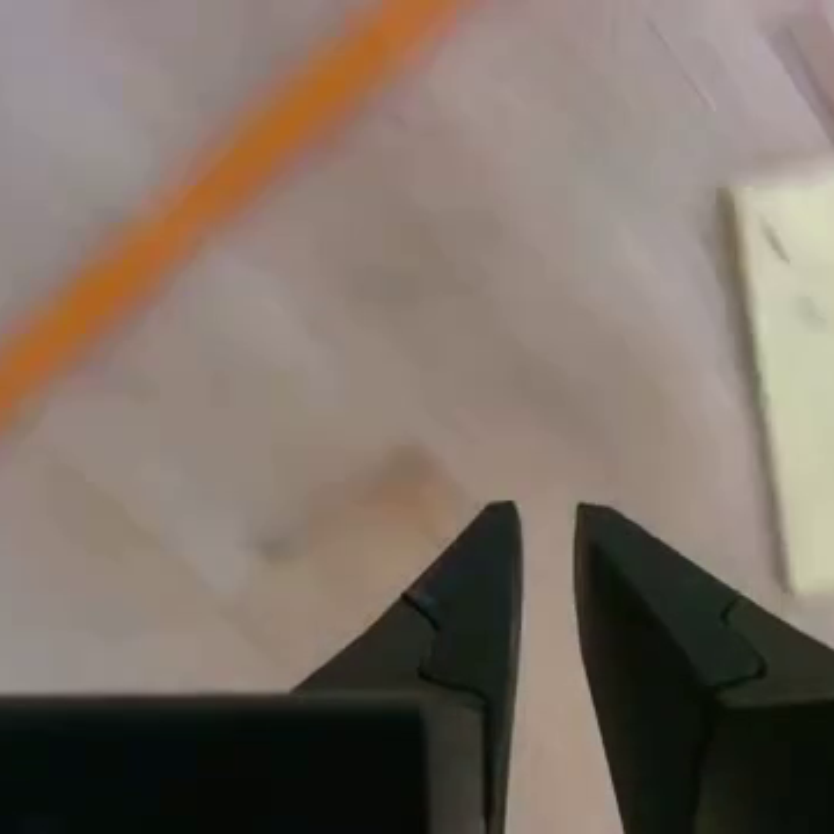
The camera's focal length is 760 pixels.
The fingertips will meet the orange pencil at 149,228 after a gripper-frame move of 63mm left, 43mm up and 21mm forward.
